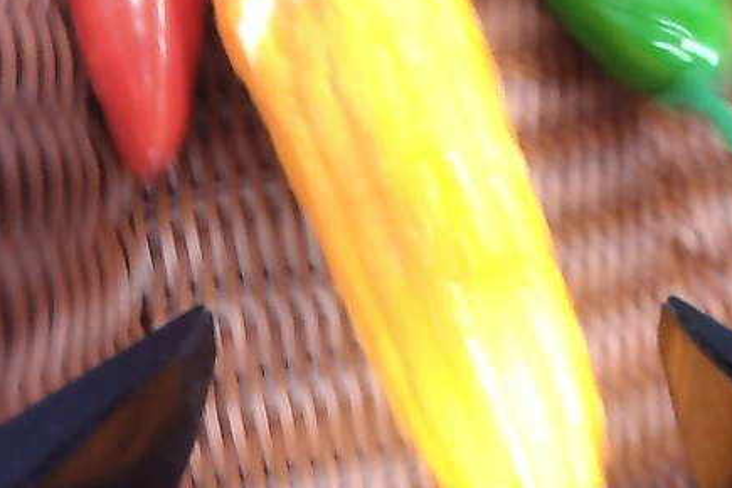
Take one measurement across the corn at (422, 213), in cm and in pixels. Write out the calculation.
Physical size: about 4.4 cm
Endpoints: (324, 259), (528, 166)
Size in pixels = sqrt((528 - 324)^2 + (259 - 166)^2) = 224 px
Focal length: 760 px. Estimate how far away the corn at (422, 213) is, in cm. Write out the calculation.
Distance from the camera = focal length * physical size / size in pixels = 760 * 4.4 / 224 = 14.9 cm
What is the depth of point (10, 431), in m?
0.084
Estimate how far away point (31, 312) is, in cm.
13.8
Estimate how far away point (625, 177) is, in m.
0.196
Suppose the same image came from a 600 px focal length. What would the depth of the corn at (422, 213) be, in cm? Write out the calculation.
Distance from the camera = focal length * physical size / size in pixels = 600 * 4.4 / 224 = 11.8 cm
